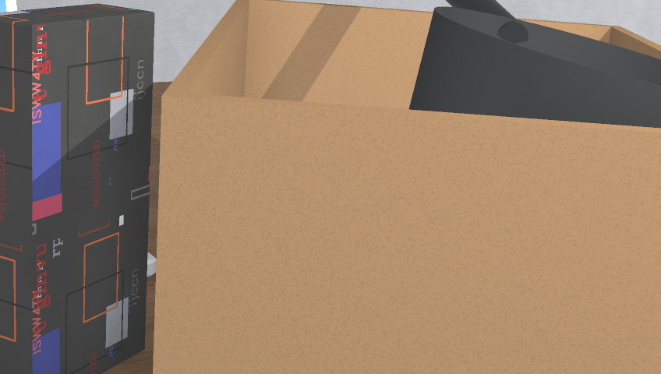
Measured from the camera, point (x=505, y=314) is 0.46 meters away.
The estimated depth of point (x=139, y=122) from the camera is 0.55 meters.
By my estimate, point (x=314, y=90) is 0.83 meters from the camera.
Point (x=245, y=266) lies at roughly 0.46 meters from the camera.
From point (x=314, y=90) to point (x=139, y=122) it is 0.30 meters.
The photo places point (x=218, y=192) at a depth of 0.45 meters.
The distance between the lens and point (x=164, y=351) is 0.47 meters.
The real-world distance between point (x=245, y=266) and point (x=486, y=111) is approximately 0.13 meters.
